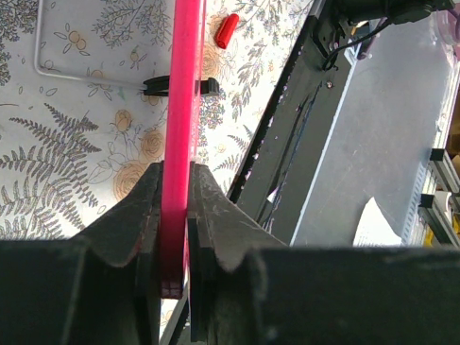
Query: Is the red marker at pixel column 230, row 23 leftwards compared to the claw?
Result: No.
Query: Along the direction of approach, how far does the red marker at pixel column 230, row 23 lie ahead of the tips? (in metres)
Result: 0.278 metres.
